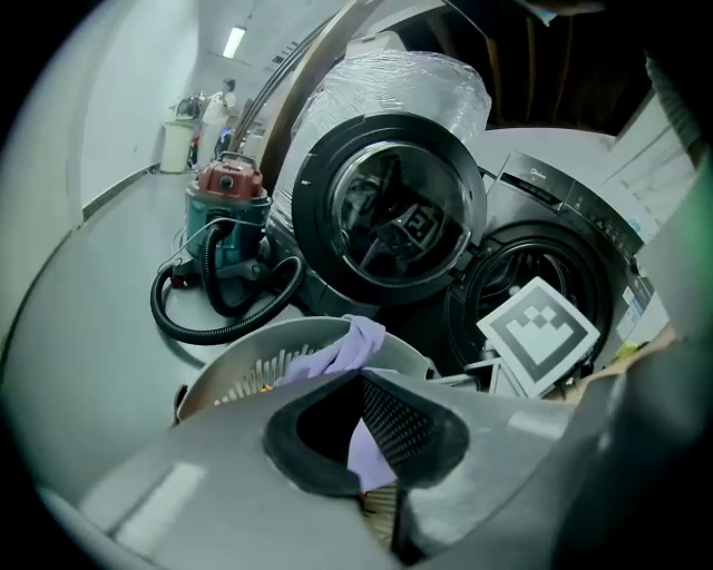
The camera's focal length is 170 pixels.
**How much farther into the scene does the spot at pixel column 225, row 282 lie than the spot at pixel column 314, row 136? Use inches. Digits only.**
2.9

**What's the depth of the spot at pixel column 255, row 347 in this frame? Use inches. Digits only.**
7.5

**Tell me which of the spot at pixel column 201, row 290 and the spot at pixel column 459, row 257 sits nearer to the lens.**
spot at pixel column 459, row 257

